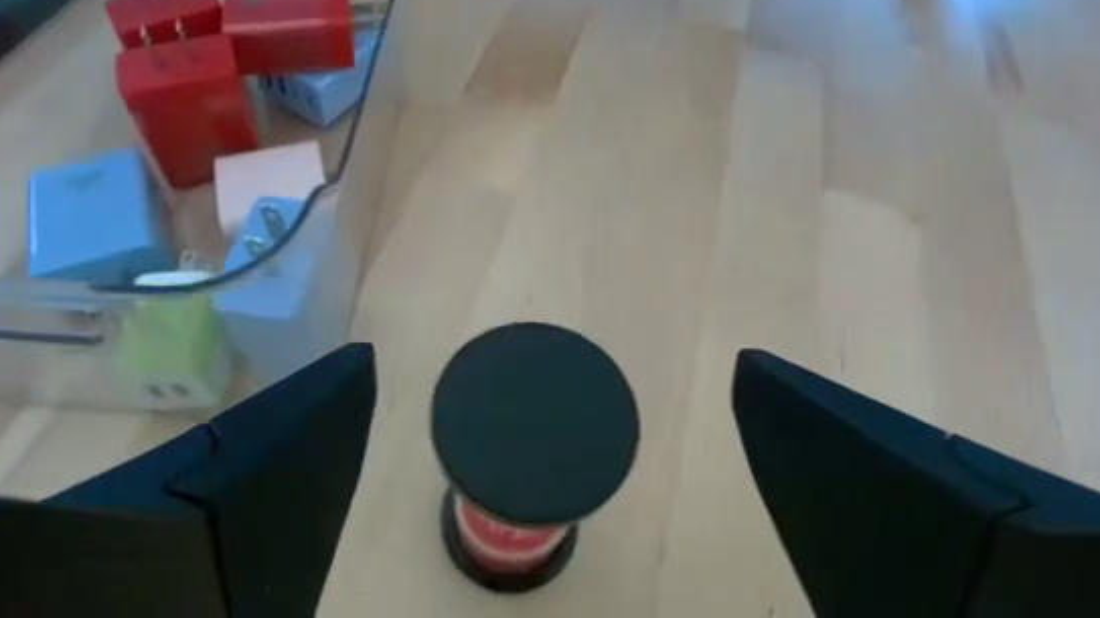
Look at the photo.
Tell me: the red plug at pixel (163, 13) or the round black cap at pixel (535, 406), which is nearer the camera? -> The round black cap is closest.
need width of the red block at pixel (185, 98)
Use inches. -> Just about 1.8 in.
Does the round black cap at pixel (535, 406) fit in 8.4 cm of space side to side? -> Yep
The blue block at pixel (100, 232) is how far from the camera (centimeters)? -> I'd estimate 24.8 cm.
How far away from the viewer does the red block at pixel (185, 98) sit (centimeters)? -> It's roughly 26.4 cm from the lens.
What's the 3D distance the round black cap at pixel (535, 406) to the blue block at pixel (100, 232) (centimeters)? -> Best guess: 19.4 cm.
